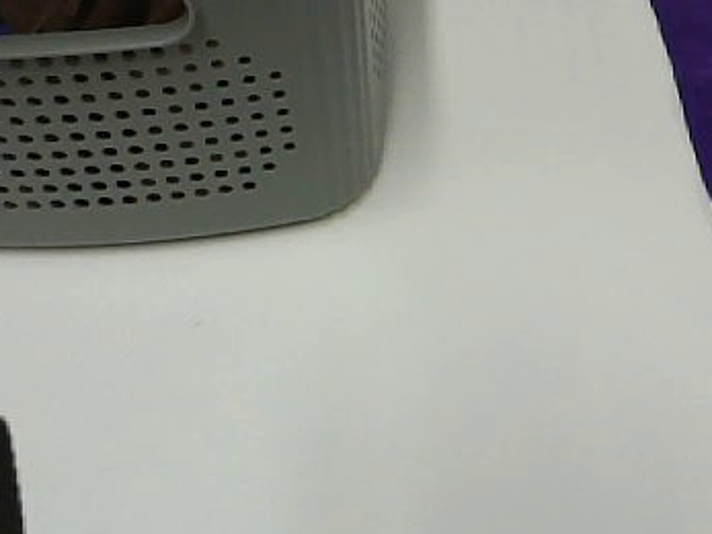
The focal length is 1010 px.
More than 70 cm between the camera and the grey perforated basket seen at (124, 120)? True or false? False.
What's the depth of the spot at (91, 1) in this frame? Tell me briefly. 43.3 cm, roughly.
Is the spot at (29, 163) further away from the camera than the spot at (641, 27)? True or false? False.
